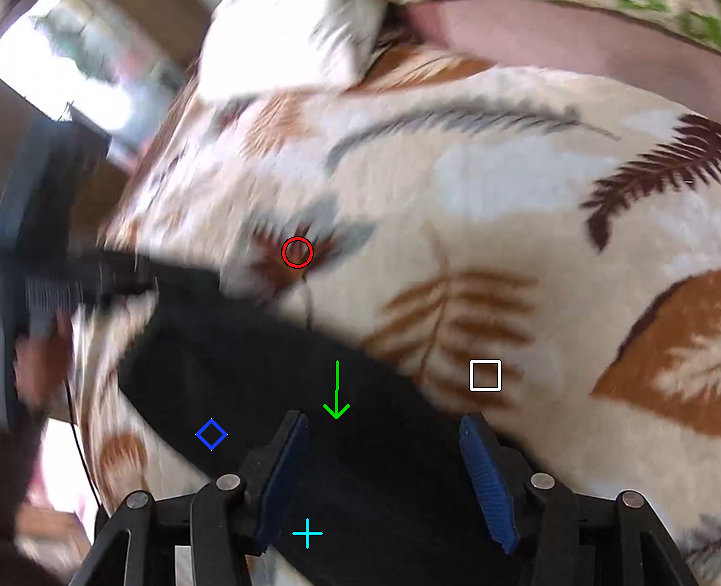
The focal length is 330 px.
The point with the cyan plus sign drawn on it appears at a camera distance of 5.9 in.
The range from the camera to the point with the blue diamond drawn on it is 7.6 in.
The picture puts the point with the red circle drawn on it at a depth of 10.2 in.
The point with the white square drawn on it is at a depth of 6.3 in.
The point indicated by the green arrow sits 6.8 in from the camera.
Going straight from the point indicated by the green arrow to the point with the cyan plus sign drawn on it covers 2.9 in.
